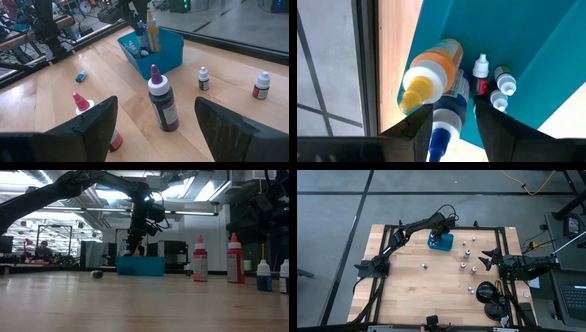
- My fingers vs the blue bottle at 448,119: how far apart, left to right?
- 6 millimetres left
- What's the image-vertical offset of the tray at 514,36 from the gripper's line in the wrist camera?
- 49 millimetres up
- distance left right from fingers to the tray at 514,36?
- 66 millimetres right
